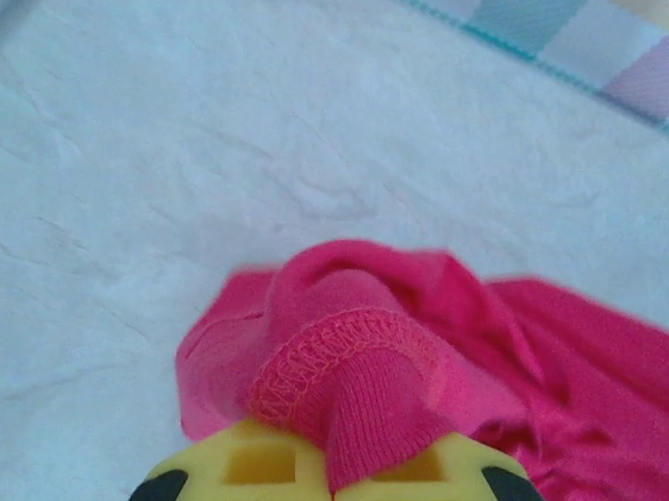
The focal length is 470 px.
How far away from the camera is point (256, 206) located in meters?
0.372

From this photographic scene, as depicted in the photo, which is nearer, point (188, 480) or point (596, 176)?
point (188, 480)

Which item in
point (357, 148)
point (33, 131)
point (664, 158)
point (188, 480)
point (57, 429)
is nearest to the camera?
point (188, 480)

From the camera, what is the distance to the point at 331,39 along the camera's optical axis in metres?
0.443

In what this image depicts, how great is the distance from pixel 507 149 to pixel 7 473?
0.470 meters

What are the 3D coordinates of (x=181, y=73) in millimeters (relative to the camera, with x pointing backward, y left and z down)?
(-391, 130, -151)

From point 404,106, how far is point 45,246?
32.2 cm

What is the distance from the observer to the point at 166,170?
361 millimetres

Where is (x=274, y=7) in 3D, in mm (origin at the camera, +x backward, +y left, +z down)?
(-437, 57, -231)

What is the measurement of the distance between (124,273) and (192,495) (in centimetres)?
30.3

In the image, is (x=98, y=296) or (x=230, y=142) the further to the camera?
(x=230, y=142)

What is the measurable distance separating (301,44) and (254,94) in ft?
0.247

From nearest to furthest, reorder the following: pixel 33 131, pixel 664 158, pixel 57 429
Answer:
pixel 57 429 < pixel 33 131 < pixel 664 158

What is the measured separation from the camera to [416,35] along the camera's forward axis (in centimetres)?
47.2

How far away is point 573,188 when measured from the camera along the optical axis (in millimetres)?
463

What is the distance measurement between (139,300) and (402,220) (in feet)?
0.716

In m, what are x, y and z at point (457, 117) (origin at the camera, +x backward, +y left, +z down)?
(-0.453, -0.120, -0.130)

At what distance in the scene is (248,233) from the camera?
363 mm

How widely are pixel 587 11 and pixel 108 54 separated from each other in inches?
17.83

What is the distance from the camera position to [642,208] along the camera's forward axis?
479 millimetres

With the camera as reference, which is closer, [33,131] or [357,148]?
[33,131]

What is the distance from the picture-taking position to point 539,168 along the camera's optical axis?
0.460 meters

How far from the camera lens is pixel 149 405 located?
0.309 metres
